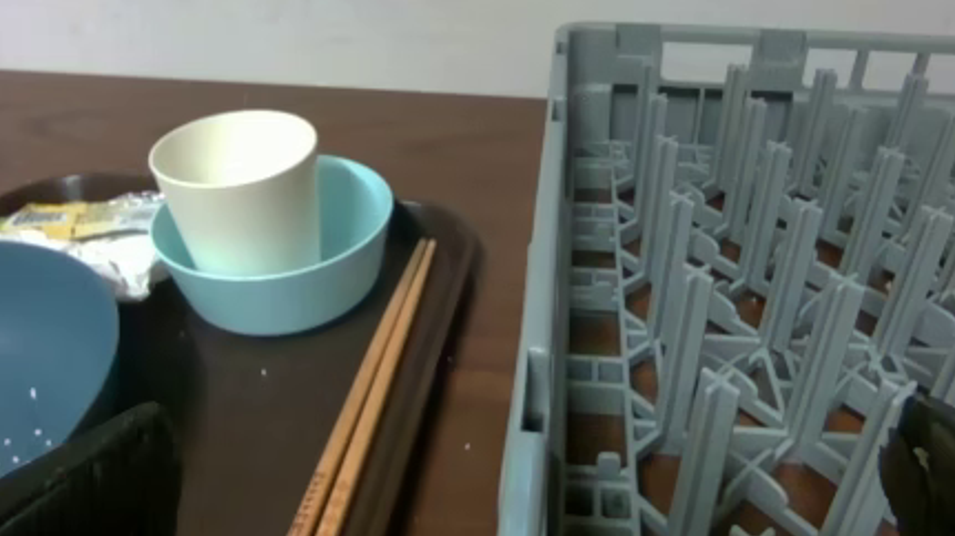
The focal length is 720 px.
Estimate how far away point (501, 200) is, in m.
0.467
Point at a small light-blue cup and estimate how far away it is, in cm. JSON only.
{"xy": [289, 302], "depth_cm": 33.6}
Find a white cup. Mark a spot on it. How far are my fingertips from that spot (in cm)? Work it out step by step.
Where the fingertips would meet: at (519, 464), depth ≈ 9.5 cm
White cup: at (233, 160), depth ≈ 36.1 cm
Ahead = object depth - fingertip depth = 36.1 - 9.5 = 26.6 cm
Right of the fingertips ≈ -14.4 cm
Down from the fingertips ≈ -5.5 cm
Total distance = √(ahead² + right² + down²) = √(26.6² + (-14.4)² + (-5.5)²) = 30.7 cm
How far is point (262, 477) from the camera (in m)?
0.280
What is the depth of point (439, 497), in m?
0.277
